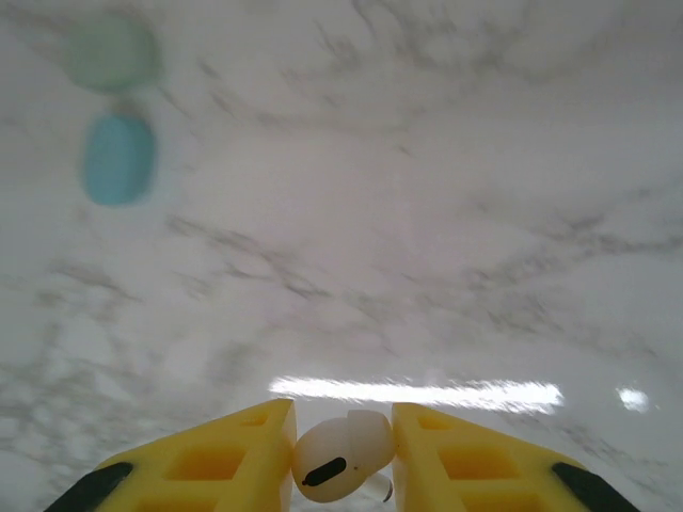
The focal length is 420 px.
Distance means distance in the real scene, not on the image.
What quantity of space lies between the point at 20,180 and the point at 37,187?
0.019m

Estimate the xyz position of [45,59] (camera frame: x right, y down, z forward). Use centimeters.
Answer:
(-21.5, -14.6, 30.4)

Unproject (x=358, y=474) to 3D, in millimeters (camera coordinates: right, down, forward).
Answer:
(3, 44, 85)

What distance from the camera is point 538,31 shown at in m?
0.200

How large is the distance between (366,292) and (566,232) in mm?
110

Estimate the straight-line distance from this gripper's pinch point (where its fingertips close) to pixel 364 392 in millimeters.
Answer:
171

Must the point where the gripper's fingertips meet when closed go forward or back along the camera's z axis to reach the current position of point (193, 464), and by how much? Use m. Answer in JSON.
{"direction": "back", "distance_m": 0.023}

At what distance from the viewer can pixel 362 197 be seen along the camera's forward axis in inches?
9.47

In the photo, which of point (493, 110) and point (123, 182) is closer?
point (493, 110)

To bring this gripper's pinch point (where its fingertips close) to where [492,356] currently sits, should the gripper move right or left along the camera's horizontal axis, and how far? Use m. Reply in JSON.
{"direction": "right", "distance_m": 0.082}

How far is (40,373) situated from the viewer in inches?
14.04

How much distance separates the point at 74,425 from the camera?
35.2 centimetres

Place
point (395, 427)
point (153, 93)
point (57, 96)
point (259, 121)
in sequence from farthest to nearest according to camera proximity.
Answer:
point (57, 96) > point (153, 93) > point (259, 121) > point (395, 427)

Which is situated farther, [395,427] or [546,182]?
[546,182]

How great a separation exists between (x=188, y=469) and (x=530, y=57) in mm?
221

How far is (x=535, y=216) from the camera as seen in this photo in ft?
0.695

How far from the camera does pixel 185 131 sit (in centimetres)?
27.3

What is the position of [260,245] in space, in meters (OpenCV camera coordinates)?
(-0.051, -0.009, 0.267)

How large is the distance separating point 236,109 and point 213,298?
12.3 cm

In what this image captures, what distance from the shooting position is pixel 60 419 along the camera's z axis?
0.356m

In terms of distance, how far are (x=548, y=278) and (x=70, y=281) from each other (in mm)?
337

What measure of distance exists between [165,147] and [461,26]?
195mm

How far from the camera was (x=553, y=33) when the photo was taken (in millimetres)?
198

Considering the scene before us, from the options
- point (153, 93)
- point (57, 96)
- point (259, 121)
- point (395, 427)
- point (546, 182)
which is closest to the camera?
point (395, 427)

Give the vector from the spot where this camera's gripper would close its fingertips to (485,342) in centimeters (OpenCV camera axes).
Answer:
(7.8, 1.0, 13.6)

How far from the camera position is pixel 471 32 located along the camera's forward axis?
20.9 centimetres
